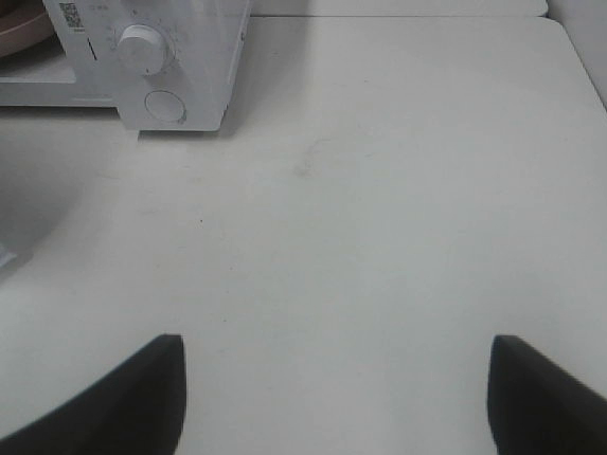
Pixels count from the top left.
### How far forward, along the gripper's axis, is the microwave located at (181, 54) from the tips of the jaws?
37.6 cm

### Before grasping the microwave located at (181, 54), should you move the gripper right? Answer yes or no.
No

